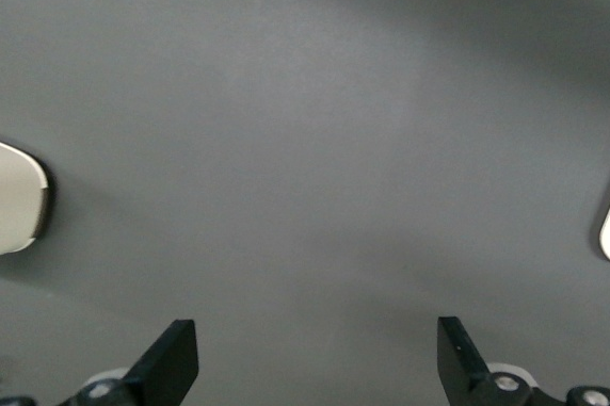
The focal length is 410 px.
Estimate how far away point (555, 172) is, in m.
0.494
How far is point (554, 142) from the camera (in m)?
0.490
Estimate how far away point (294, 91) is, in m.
0.500
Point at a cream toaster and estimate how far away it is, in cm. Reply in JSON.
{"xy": [16, 196], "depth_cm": 47.8}
